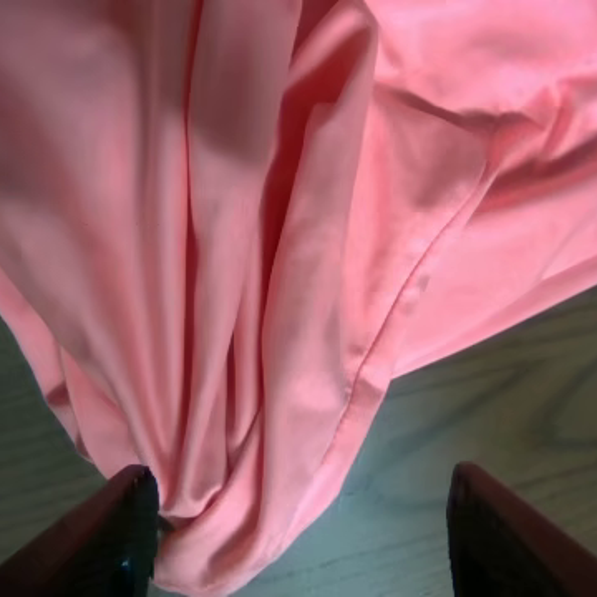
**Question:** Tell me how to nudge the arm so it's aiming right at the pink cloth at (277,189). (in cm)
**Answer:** Left: 0.3 cm / up: 3.1 cm.

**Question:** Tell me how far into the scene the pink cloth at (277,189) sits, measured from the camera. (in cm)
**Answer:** 16.0 cm.

